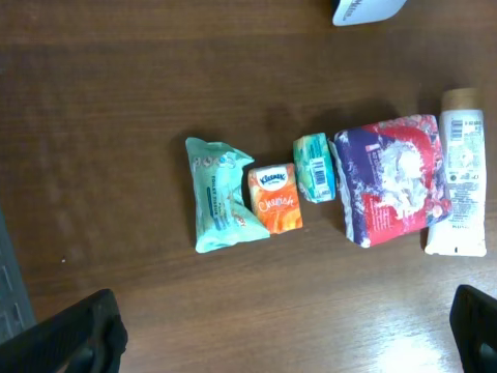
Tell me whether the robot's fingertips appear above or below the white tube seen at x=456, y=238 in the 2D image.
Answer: In the 2D image, the robot's fingertips are below the white tube seen at x=456, y=238.
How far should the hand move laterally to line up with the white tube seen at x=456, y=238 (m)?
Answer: Approximately 0.218 m to the right.
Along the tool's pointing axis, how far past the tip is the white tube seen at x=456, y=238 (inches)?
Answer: 11.4 in more.
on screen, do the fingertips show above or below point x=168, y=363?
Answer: The fingertips appear above point x=168, y=363 in the frame.
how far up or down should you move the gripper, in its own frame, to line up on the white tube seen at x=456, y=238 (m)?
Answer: The gripper should go 0.179 m down.
